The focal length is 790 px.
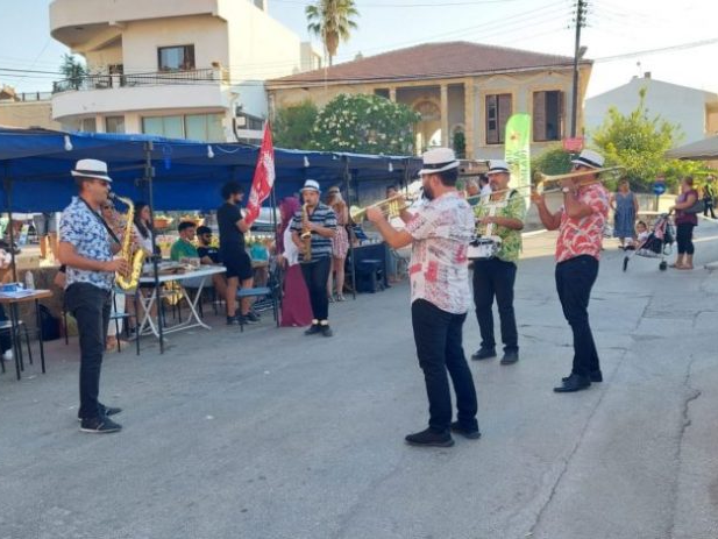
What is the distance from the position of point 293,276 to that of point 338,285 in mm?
2184

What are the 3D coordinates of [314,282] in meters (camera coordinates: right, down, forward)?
(-0.50, 0.15, 8.99)

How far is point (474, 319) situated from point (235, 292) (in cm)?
304

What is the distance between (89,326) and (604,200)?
3883mm

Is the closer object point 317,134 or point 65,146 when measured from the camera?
point 65,146

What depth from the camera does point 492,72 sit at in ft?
122

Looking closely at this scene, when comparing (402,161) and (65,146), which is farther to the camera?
(402,161)

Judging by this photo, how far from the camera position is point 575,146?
93.4ft

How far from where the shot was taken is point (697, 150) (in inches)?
527

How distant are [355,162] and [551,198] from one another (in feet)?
55.5

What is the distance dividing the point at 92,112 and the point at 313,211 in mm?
28992

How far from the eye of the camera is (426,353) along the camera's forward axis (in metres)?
4.84

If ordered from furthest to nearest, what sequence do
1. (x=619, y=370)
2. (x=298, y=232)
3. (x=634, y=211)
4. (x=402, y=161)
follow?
(x=634, y=211), (x=402, y=161), (x=298, y=232), (x=619, y=370)

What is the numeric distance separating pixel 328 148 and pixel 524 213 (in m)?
25.0

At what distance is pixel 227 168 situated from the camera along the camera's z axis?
12.2 metres

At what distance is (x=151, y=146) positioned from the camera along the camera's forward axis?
8.24 meters

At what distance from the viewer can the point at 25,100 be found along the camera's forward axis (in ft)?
134

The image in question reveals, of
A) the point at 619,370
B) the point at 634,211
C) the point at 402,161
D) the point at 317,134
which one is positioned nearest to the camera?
the point at 619,370

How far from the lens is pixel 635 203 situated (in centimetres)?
1867

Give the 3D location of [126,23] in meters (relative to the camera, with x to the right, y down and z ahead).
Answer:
(-10.57, -11.16, 35.74)

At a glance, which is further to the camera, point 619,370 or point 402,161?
point 402,161

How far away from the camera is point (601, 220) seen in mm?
6104

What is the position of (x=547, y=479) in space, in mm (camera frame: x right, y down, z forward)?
(1055, 1173, 4466)
